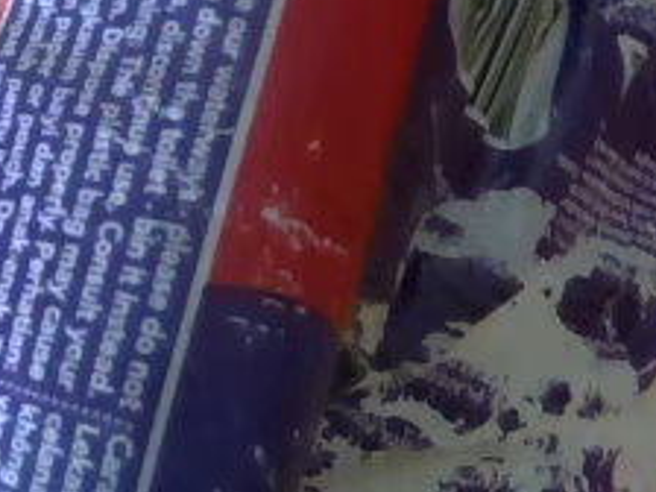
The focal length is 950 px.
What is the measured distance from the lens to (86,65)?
5.9 cm

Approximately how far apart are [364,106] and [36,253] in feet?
0.07

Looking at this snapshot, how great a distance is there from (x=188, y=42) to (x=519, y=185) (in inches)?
1.80

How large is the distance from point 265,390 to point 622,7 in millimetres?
66

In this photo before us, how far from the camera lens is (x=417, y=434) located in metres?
0.09

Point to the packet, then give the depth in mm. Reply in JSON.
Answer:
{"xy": [270, 150], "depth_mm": 59}

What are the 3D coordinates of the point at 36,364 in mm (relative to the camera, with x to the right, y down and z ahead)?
(-18, 8, 59)

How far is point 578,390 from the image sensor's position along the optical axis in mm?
108

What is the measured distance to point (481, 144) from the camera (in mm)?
89

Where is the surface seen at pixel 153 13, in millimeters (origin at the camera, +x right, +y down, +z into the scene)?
(-11, -15, 59)

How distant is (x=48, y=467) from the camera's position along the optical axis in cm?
5.8

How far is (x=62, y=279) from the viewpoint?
0.193 ft

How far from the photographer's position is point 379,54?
0.06m

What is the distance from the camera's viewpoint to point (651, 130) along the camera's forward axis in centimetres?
11.1
